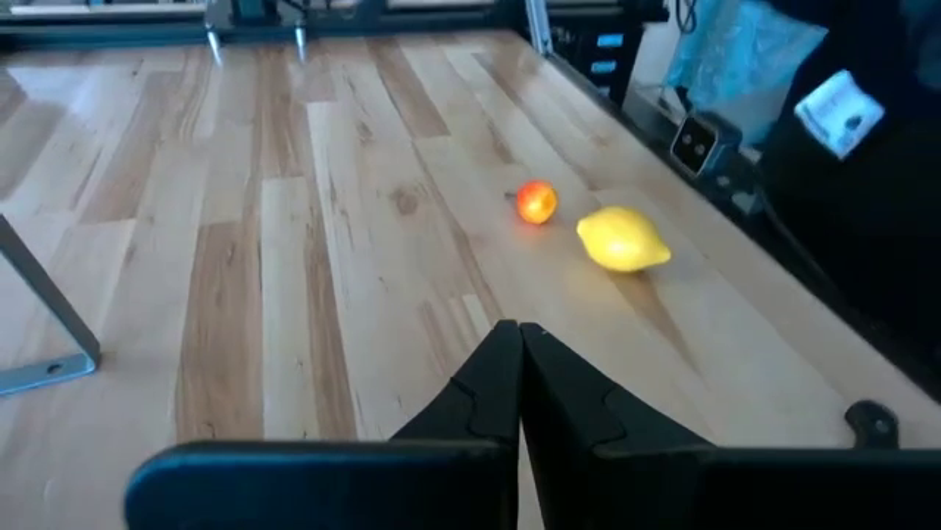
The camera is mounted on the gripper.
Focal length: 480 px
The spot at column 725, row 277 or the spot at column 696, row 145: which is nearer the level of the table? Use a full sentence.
Of the spot at column 725, row 277 and the spot at column 696, row 145, the spot at column 725, row 277 is lower.
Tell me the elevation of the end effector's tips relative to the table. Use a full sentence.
The tool tip's height over the table is 0.140 m.
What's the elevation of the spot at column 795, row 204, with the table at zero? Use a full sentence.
Relative to the table, the height of the spot at column 795, row 204 is 0.026 m.
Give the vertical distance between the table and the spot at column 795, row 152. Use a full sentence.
Relative to the table, the height of the spot at column 795, row 152 is 0.055 m.
